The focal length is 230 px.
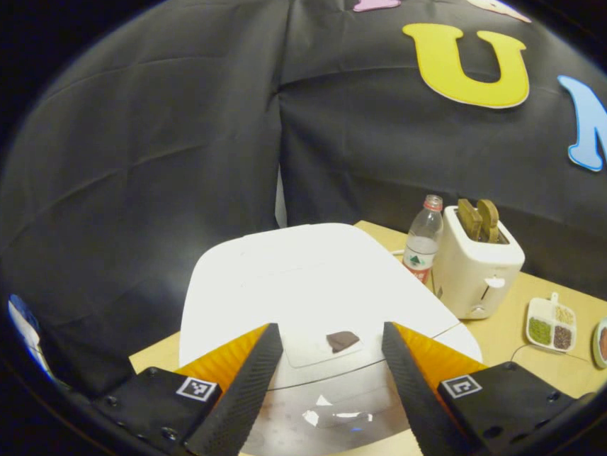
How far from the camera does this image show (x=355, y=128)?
19.78 inches

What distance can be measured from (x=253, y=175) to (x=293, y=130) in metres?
0.203

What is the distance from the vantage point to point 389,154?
47.7cm

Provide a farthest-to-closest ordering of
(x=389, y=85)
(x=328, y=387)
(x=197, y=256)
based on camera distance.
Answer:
1. (x=197, y=256)
2. (x=389, y=85)
3. (x=328, y=387)

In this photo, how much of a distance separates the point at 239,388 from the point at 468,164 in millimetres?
520

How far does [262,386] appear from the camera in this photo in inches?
3.52

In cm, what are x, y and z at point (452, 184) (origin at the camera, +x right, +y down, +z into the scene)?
(31.8, -11.1, 40.4)

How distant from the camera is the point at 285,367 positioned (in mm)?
121

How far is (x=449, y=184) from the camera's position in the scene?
0.409 metres

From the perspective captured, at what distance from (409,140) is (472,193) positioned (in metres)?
0.195

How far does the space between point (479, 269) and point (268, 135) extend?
60.4cm

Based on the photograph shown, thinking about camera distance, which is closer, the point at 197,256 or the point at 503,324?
the point at 503,324

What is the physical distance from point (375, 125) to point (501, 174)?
0.314 m

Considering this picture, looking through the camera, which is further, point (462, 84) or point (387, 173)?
point (387, 173)

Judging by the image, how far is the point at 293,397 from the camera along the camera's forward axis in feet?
0.325

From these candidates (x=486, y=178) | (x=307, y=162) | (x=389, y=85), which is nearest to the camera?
(x=486, y=178)

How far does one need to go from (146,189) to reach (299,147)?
45.7 centimetres

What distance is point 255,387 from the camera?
0.268 ft

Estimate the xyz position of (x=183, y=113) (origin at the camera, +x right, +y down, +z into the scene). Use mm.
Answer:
(-303, -317, 431)

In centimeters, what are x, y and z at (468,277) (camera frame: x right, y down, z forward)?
(21.8, 7.5, 23.6)

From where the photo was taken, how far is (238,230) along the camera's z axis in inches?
24.76

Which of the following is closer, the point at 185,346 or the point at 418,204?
the point at 185,346

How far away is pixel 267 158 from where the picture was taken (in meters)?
0.608
